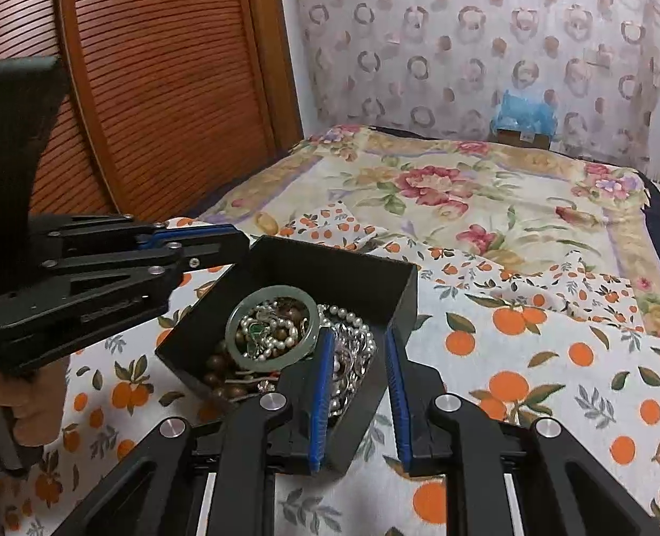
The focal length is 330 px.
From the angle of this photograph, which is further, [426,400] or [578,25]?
[578,25]

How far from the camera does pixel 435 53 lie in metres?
1.537

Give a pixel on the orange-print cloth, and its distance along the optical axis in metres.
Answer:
(549, 379), 0.177 metres

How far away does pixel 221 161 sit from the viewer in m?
1.111

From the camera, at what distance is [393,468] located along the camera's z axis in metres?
0.162

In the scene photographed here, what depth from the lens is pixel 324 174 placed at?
110.9 cm

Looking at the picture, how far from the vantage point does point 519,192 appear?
882mm

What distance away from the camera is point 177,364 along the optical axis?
0.662 feet

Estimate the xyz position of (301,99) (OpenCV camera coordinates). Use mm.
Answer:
(-224, -1193, 2122)

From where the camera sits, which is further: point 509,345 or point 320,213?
point 320,213

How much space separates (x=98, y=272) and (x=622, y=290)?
829mm

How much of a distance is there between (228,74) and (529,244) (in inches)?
44.16

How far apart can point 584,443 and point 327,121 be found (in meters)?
2.355

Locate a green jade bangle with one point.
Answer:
[272, 328]

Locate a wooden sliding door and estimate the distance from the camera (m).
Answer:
[121, 58], 0.645 m

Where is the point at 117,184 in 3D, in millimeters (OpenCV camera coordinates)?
(-610, -229, 773)

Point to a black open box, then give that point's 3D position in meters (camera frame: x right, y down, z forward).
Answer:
(362, 277), at (0.022, 0.007, 0.228)

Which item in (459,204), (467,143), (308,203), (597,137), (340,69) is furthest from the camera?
(340,69)

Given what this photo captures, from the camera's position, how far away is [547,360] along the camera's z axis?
18.6 centimetres

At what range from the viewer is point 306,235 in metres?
0.808

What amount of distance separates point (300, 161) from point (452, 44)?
3.974ft
